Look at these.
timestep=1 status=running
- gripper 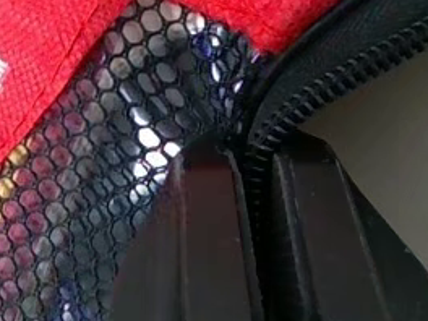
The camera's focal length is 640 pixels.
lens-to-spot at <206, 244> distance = 0.068m
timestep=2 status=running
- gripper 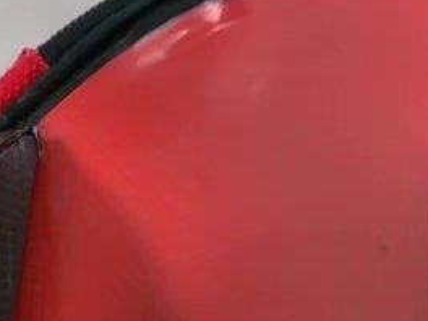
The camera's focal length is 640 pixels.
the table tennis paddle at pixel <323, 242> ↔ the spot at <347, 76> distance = 0.029m
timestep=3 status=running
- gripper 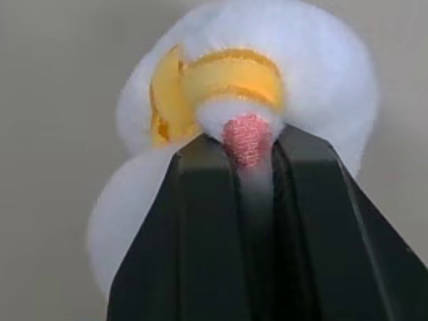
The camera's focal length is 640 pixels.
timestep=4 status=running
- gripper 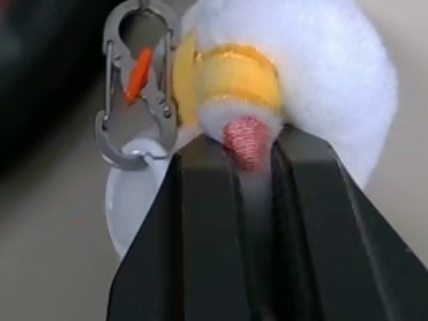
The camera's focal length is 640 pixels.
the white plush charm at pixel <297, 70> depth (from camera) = 0.093m
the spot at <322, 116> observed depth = 0.093m
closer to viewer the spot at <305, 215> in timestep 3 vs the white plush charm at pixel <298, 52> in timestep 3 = the spot at <305, 215> in timestep 3
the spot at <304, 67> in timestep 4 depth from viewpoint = 0.093m
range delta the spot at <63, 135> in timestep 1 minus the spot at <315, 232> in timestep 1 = 0.035m
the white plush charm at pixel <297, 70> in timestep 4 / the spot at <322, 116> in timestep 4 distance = 0.007m
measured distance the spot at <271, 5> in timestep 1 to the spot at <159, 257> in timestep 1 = 0.037m
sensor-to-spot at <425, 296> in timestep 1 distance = 0.067m
